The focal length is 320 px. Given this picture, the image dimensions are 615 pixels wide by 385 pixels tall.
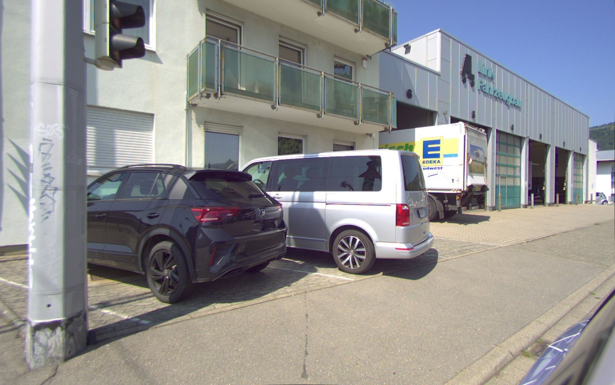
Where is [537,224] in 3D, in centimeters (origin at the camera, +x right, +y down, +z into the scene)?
(920, 133, 1250)

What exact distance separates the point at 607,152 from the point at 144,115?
180 ft

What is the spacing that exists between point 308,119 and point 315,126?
0.70 meters

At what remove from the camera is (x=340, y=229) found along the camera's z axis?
538 cm

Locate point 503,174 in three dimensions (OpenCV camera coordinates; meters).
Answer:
(12.56, -0.88, 19.96)

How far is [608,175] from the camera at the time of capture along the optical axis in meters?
39.8

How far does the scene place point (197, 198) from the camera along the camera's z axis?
11.8 ft

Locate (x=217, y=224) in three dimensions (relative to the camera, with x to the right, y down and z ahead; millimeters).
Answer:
(-940, 369, 3461)

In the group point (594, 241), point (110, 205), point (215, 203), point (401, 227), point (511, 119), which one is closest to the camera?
point (215, 203)

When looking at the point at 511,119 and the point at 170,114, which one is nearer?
the point at 170,114

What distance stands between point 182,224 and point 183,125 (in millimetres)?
4869

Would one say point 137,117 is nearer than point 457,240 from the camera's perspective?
Yes

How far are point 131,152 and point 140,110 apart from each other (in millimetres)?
938

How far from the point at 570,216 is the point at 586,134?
2119 centimetres

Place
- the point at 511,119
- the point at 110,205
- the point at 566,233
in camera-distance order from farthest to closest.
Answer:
the point at 511,119 > the point at 566,233 > the point at 110,205

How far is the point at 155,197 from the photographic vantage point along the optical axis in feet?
12.7

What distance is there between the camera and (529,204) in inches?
876

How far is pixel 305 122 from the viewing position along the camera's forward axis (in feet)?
32.2

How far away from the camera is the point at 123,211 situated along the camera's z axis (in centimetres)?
393

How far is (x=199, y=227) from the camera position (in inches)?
135

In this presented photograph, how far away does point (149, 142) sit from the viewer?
7286 millimetres

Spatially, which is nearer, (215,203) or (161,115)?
(215,203)

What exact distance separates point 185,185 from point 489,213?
16551 millimetres
